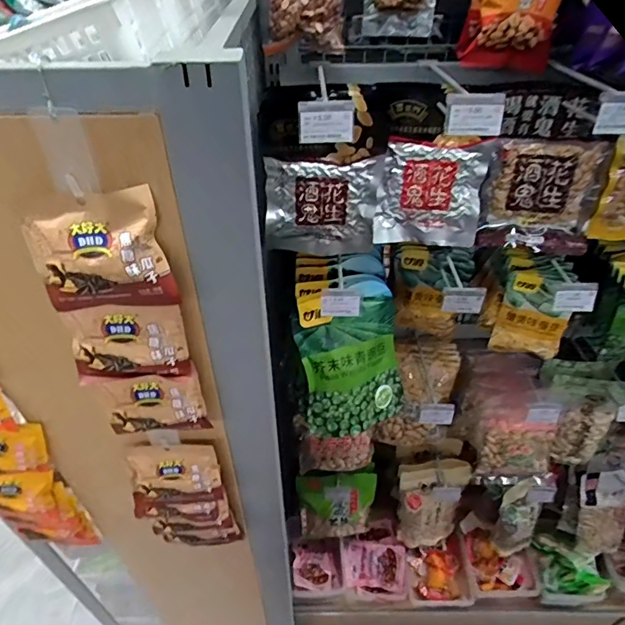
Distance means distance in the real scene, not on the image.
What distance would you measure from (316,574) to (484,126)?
1205 millimetres

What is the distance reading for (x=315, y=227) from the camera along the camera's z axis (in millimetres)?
672

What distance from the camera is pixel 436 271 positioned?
32.31 inches

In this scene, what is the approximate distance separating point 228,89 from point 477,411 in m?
0.89

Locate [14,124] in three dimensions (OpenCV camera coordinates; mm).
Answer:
(-212, -134, 326)

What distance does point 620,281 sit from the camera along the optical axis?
751 mm

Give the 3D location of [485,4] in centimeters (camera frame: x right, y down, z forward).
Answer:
(21.8, -38.9, 58.7)

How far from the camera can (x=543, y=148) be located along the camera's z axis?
65.7cm

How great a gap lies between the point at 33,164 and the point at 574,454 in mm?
1133

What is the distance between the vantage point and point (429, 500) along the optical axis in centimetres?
116.0

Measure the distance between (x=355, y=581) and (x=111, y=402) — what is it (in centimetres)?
105.5

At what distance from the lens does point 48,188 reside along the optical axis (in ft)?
1.17

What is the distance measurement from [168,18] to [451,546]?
133.4 cm

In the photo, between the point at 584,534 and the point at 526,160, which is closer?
the point at 526,160

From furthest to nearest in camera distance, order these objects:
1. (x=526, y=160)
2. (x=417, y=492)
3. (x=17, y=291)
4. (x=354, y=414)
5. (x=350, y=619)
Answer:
(x=350, y=619) → (x=417, y=492) → (x=354, y=414) → (x=526, y=160) → (x=17, y=291)

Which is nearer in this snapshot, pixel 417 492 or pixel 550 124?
pixel 550 124

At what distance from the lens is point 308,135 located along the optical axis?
509mm

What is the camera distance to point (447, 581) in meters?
1.27

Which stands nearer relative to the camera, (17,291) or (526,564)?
(17,291)

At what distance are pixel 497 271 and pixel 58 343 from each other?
26.41 inches

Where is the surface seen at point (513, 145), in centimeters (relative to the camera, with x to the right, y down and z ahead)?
(28.9, -23.9, 67.0)

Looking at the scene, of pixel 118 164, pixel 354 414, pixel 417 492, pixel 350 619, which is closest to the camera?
pixel 118 164

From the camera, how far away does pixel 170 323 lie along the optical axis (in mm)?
435
